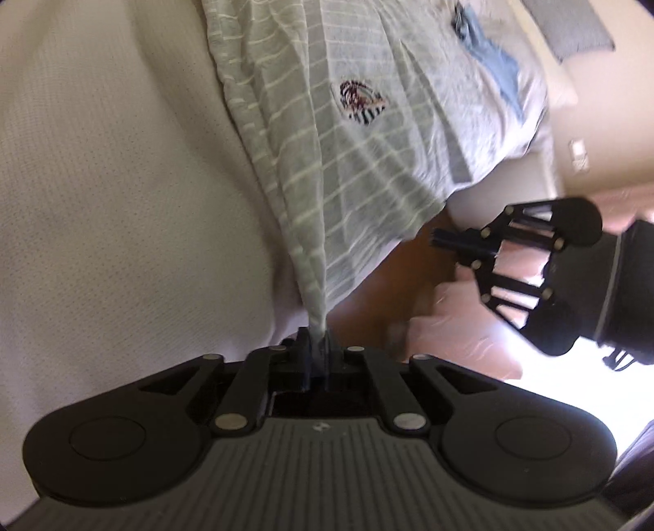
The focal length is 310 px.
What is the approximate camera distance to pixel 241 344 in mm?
152

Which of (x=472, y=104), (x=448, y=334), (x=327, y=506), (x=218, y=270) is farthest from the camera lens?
(x=448, y=334)

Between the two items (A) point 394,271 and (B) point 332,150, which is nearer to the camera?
(B) point 332,150

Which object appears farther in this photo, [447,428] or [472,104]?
[472,104]

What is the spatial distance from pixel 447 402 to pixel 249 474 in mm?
49

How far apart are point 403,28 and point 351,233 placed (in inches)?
10.83

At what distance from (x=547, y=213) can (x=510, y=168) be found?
94.6 cm

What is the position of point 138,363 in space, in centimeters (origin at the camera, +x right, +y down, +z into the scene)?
(-8.4, 4.7, 11.3)

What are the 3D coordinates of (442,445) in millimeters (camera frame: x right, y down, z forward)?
(24, 38, 49)

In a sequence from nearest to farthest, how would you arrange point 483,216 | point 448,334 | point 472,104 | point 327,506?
point 327,506 → point 472,104 → point 448,334 → point 483,216

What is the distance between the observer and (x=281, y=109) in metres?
0.140

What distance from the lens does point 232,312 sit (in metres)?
0.147

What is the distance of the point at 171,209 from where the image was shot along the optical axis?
0.126m

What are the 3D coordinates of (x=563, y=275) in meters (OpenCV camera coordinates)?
(0.162, 0.011, 0.156)

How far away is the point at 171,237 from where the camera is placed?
0.125 meters

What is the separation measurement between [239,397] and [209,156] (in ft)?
0.389

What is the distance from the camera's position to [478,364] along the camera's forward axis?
75.7 centimetres

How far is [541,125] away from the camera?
797 millimetres

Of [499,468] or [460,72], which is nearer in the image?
[499,468]

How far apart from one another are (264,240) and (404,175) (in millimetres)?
128

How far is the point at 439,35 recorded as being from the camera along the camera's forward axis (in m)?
0.336

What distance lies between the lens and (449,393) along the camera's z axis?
6.7cm

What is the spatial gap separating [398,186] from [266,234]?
4.63 inches
